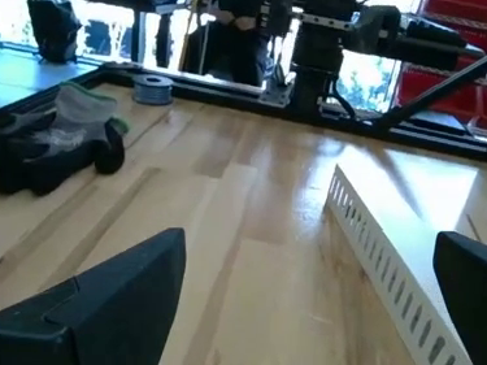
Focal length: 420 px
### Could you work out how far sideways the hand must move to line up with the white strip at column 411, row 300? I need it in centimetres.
9.4 cm right

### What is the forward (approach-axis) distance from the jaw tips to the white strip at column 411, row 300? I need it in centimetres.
17.4 cm

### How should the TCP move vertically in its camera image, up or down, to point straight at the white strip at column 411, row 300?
Down

